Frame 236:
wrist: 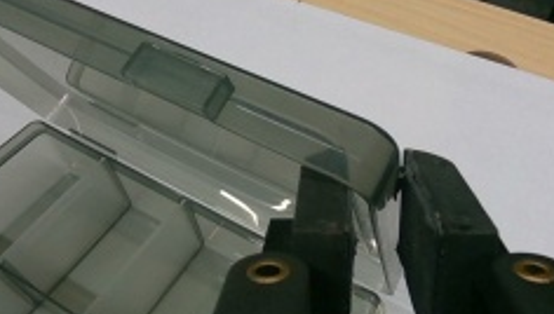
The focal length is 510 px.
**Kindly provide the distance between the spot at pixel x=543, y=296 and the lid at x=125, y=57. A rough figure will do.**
9 centimeters.

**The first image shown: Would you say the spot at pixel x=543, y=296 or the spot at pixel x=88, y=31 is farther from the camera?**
The spot at pixel x=88, y=31.

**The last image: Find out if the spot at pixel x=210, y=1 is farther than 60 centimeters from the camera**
No.

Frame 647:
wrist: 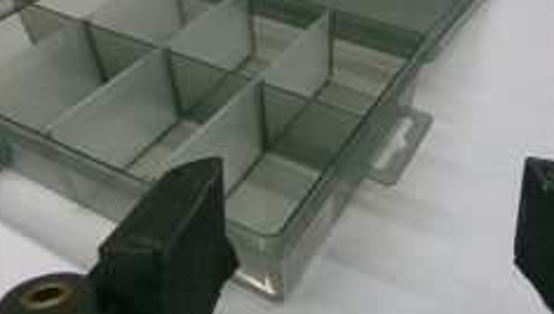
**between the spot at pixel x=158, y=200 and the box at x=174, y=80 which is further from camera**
The box at x=174, y=80.

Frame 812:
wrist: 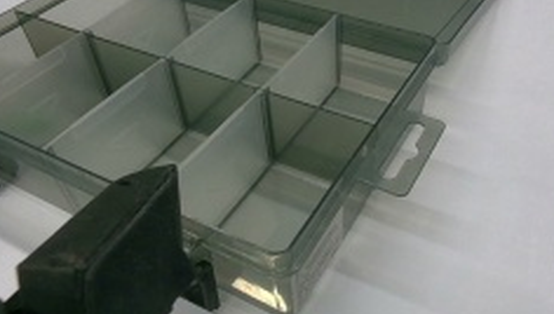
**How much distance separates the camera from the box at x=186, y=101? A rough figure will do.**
23 centimeters.

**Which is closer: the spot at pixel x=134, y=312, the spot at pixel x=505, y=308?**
The spot at pixel x=134, y=312.

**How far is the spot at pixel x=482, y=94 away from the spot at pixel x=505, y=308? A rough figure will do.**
12 centimeters.

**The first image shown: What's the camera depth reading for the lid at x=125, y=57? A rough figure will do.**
11 centimeters.

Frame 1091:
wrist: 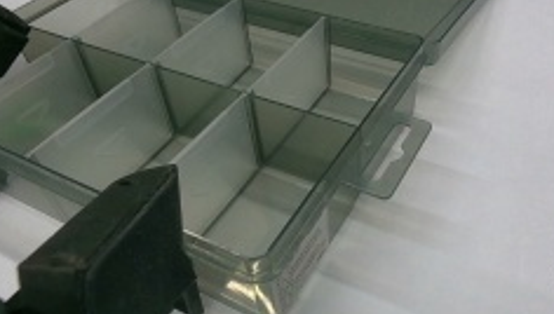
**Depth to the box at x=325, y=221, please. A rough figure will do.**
17 centimeters.

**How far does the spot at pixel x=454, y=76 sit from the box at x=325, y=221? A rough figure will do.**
13 centimeters.

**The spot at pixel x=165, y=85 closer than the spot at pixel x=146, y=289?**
No.

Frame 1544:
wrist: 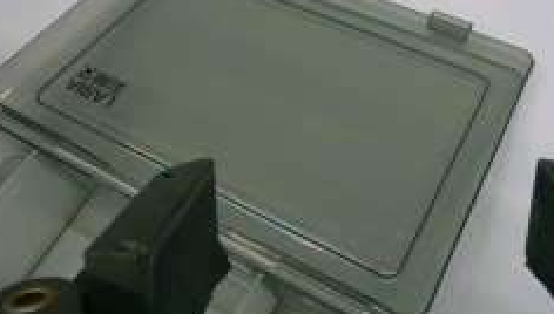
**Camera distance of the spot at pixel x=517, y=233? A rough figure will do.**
19 centimeters.

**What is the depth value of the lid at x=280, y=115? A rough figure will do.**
23 centimeters.

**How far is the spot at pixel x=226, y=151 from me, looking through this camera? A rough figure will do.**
23 centimeters.

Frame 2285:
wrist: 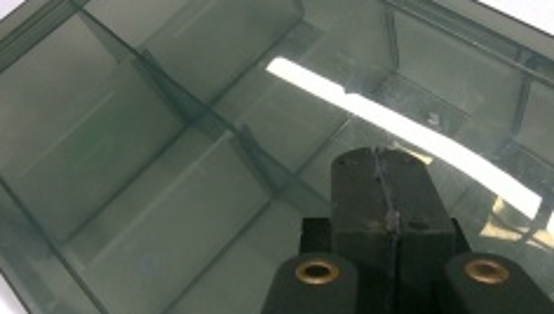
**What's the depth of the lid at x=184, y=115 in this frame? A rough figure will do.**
19 centimeters.

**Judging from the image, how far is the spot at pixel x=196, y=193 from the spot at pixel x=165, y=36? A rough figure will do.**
6 centimeters.

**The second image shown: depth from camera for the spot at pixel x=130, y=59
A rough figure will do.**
24 centimeters.

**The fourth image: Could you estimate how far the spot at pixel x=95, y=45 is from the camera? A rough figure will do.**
24 centimeters.

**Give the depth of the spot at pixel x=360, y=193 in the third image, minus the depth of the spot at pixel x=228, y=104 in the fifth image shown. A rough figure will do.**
-5 centimeters.

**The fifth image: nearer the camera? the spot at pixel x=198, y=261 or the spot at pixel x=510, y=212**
The spot at pixel x=198, y=261.

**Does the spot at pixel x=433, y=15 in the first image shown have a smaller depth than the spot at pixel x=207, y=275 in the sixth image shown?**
No.

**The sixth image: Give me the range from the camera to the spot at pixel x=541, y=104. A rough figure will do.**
15 centimeters.

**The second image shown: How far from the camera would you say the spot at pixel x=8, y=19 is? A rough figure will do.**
27 centimeters.

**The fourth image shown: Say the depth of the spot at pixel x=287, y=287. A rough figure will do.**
16 centimeters.

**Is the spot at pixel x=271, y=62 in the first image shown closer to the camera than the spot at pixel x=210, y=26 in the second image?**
No.

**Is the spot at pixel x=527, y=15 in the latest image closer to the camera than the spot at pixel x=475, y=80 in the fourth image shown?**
Yes.

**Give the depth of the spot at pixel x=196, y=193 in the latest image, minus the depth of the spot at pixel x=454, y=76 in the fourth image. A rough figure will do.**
-12 centimeters.

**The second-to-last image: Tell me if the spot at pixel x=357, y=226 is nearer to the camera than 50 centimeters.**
Yes.

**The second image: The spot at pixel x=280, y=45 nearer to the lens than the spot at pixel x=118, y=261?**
No.

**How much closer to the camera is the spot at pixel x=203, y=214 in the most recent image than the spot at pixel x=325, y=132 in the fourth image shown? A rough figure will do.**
4 centimeters.

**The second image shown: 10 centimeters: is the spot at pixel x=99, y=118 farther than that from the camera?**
Yes.

